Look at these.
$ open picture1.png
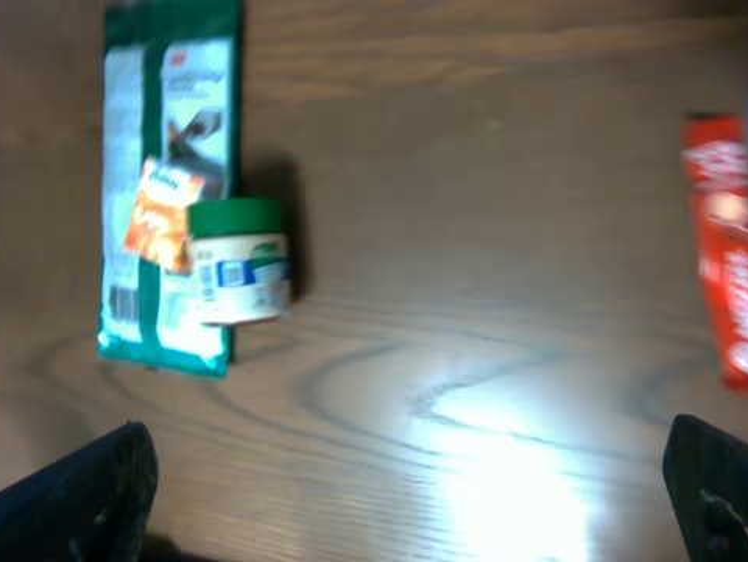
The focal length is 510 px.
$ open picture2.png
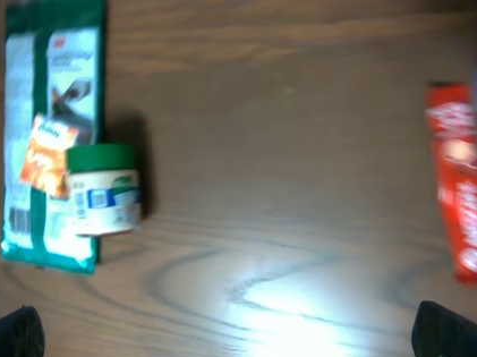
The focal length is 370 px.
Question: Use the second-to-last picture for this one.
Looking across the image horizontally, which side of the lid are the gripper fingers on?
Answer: Right.

